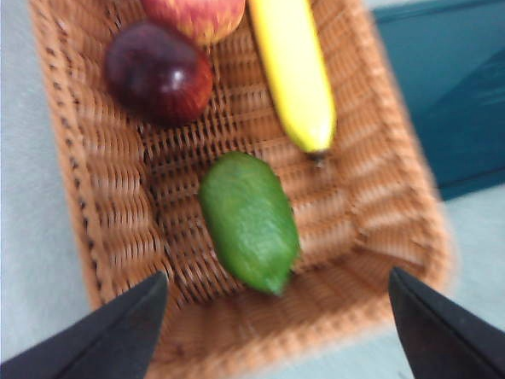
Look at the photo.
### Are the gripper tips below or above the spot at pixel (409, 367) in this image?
In the image, the gripper tips are above the spot at pixel (409, 367).

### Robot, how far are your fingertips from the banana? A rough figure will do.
The gap is 0.17m.

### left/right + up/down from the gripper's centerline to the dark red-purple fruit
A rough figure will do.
Roughly 0.07m to the left and 0.06m up.

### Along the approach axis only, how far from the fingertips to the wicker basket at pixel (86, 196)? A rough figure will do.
The wicker basket: 0.09m.

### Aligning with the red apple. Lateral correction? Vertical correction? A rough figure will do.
The move is 0.05m to the left and 0.09m up.

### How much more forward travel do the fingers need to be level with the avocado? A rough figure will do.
Roughly 0.09m ahead of the tips.

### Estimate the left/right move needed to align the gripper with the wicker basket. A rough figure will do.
0.10m to the left, roughly.

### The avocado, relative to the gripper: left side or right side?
The answer is left.

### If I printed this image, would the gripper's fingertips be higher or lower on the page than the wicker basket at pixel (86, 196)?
The gripper's fingertips are lower in the image.

